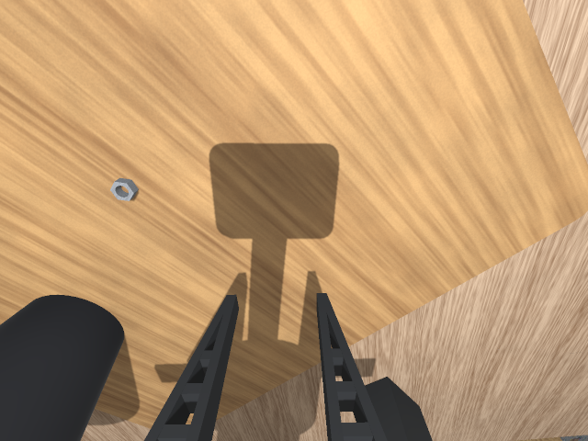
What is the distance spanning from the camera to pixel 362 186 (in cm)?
13.7

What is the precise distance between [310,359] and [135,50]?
0.721 ft

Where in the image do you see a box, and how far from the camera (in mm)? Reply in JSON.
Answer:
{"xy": [397, 412], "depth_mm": 204}

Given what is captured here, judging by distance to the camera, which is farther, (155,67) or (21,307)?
(21,307)

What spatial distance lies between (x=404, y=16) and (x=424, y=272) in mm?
134

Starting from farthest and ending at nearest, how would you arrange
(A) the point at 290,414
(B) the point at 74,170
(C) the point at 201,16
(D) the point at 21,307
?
(A) the point at 290,414
(D) the point at 21,307
(B) the point at 74,170
(C) the point at 201,16

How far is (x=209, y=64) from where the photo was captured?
0.357 feet

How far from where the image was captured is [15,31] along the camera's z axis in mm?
102

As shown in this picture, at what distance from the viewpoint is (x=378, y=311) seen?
0.185m

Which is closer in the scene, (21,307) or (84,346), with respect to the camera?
(84,346)

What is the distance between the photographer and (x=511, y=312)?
19.0 cm

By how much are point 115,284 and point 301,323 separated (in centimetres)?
12.4

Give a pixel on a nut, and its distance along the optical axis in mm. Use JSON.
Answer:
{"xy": [120, 192], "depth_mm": 134}

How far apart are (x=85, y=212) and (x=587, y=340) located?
0.357m

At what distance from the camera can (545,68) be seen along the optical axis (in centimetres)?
11.2

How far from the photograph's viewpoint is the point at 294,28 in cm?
10.3

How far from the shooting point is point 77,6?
9.9 centimetres

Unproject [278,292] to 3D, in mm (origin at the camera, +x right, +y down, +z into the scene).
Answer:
(-10, 47, 174)

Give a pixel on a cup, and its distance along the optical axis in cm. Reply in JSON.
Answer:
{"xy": [54, 367], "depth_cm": 13.8}

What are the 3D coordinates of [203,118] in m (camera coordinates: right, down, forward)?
(-0.040, -0.045, 0.119)
